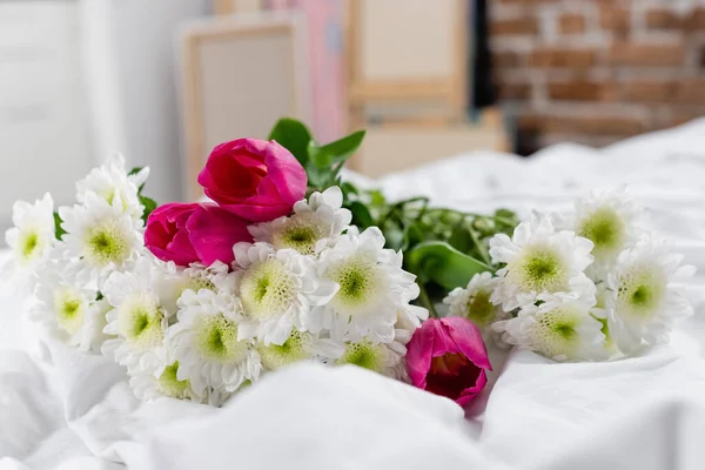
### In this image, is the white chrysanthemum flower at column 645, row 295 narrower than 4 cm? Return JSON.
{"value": false}

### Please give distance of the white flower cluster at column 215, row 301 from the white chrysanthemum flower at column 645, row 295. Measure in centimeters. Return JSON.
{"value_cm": 23.9}

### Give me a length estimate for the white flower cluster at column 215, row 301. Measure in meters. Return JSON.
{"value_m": 0.221}

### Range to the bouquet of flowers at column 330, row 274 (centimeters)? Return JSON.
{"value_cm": 68.7}

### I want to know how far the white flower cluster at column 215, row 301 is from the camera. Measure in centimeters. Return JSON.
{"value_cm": 69.2}

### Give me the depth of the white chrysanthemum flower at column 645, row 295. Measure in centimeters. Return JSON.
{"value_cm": 73.0}

